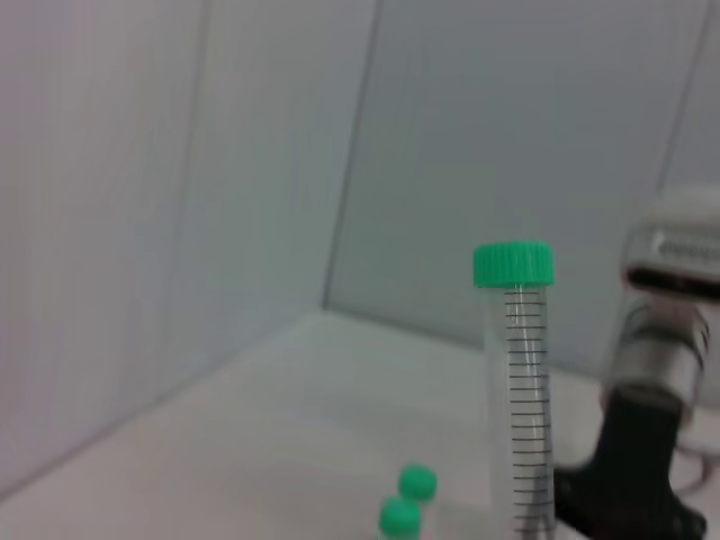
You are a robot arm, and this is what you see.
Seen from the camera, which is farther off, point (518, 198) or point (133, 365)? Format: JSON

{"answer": "point (518, 198)"}

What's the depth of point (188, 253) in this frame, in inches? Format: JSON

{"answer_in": 23.4}

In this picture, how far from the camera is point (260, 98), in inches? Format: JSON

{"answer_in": 25.0}

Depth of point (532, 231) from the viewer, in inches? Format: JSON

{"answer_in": 33.5}

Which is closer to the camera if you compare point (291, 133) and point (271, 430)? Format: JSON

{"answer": "point (271, 430)"}

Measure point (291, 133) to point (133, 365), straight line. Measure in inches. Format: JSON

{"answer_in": 11.6}

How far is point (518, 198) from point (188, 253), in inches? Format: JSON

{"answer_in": 17.1}

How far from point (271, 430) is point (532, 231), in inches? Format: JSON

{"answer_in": 17.0}

